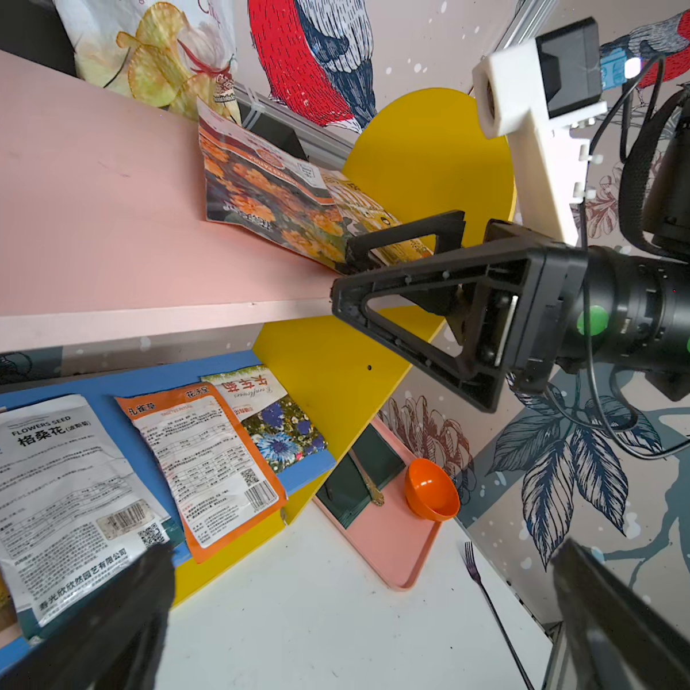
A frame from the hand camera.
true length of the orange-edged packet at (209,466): 6.6 inches.
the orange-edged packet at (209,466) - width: 3.7 inches.
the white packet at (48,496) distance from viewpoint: 11.5 inches.
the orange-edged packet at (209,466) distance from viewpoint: 15.5 inches.
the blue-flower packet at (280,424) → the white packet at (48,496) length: 9.3 inches.
